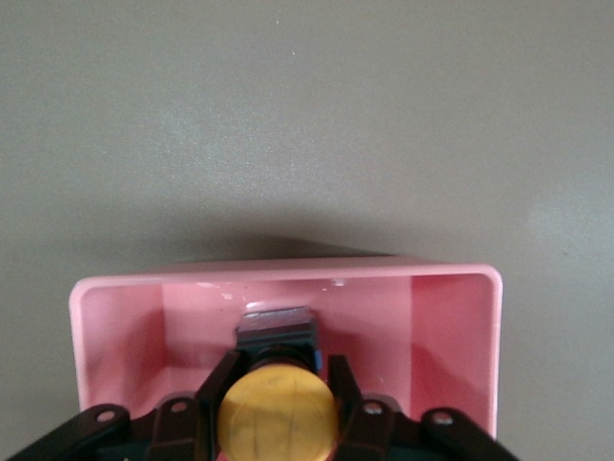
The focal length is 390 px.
what is distance of the pink bin at (291, 272) to the camera
(Unit: meters)
=> 0.140 metres.
Find the distance between point (51, 52) and the yellow button at (280, 417). (Unit: meters)
=> 0.189 metres.
From where the camera is, is point (293, 336) the more distant one compared to the yellow button at (280, 417)?
=> Yes.
Say the depth of point (458, 285). (Unit: meters)
=> 0.167 metres.
